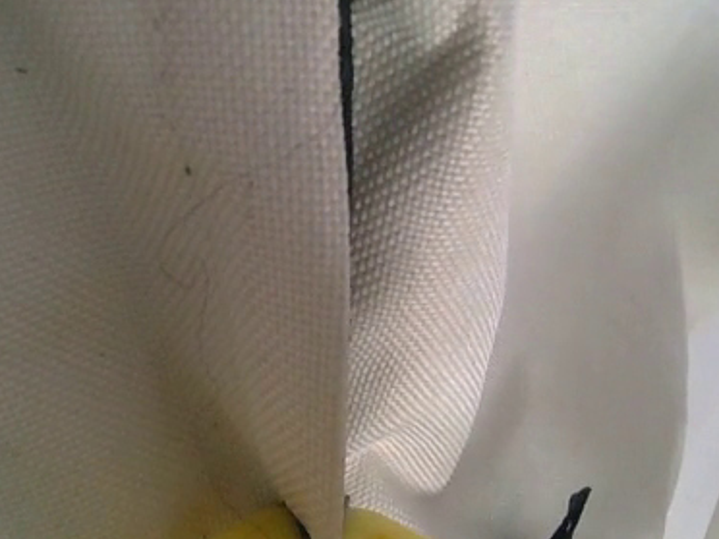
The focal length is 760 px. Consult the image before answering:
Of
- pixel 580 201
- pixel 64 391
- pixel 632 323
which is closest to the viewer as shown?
pixel 64 391

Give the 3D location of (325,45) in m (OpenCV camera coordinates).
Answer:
(-0.003, -0.020, 0.068)

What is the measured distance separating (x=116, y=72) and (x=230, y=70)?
0.041 ft

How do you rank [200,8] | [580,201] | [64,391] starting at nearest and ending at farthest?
[200,8] → [64,391] → [580,201]

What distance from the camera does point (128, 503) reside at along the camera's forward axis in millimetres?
98

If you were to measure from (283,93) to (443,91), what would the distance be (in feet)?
0.07

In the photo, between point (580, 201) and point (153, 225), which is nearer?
point (153, 225)

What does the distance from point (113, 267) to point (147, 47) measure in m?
0.03

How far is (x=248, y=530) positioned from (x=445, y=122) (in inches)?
1.98

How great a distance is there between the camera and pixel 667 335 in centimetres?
39.8

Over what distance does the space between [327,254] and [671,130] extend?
11.19 inches

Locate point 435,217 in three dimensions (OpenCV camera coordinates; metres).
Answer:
(0.009, -0.006, 0.092)

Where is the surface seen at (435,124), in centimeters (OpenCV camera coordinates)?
(0.8, -1.6, 8.6)

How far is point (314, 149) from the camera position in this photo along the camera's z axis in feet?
0.23

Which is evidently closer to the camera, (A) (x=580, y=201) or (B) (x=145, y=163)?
(B) (x=145, y=163)

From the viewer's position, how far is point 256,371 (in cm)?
8.2

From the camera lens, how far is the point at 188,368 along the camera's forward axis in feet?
0.29

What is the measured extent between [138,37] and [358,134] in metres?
0.03

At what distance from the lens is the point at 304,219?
73 millimetres

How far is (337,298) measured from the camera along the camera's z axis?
0.245 ft

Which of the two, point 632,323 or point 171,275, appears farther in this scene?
point 632,323

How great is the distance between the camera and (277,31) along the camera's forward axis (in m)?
0.07

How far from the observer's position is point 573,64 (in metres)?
0.23
